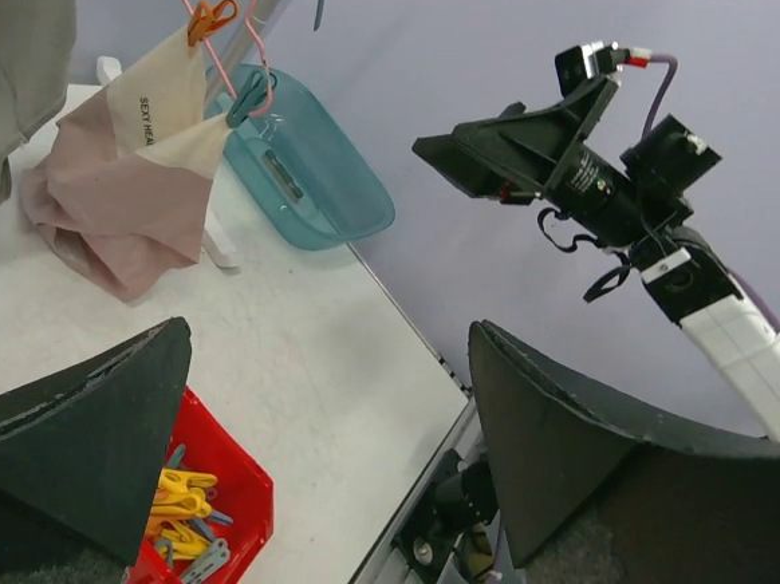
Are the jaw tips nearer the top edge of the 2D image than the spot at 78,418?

Yes.

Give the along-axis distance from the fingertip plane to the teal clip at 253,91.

~30.2 cm.

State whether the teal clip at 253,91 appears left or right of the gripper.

Left.

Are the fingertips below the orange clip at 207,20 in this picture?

Yes.

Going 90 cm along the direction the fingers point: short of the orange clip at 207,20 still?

No.

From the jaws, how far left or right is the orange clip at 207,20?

11.6 cm left.

